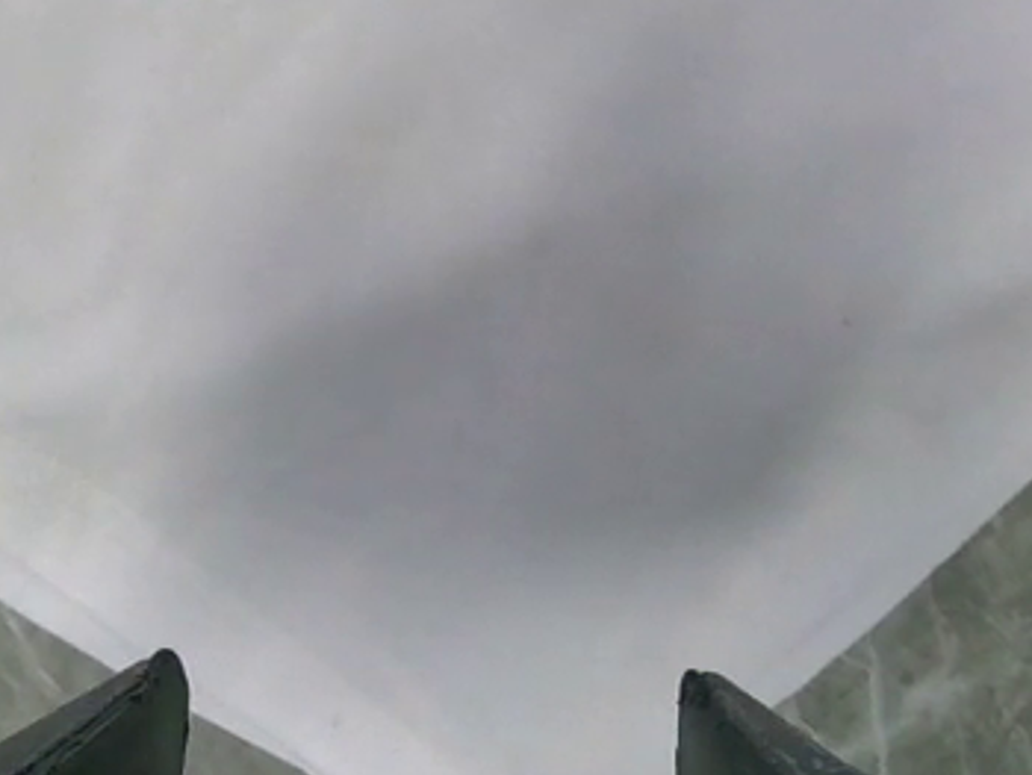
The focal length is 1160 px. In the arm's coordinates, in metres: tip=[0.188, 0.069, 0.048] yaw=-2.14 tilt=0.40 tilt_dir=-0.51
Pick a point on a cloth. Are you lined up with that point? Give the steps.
Cloth: pixel (461, 293)
Going straight down, the gripper lands at: (447, 538)
Error right in the image ≈ 0.002 m
Error up in the image ≈ 0.041 m
Image right, in the arm's axes = (cos(yaw), sin(yaw)) = (cos(-2.14), sin(-2.14)) = (-0.539, -0.842)
Image up, in the arm's axes = (-sin(yaw), cos(yaw)) = (0.842, -0.539)
Move = error right × image right + error up × image up = 0.002 × (-0.539, -0.842) + 0.041 × (0.842, -0.539) = (0.033, -0.024) m
Goal = tip + move = (0.188, 0.069) + (0.033, -0.024) = (0.221, 0.045) m
Distance to move = √(0.033² + (-0.024)²) = 0.041 m
Lined up (within 0.02 m)? 0.041 ≥ 0.02, so no
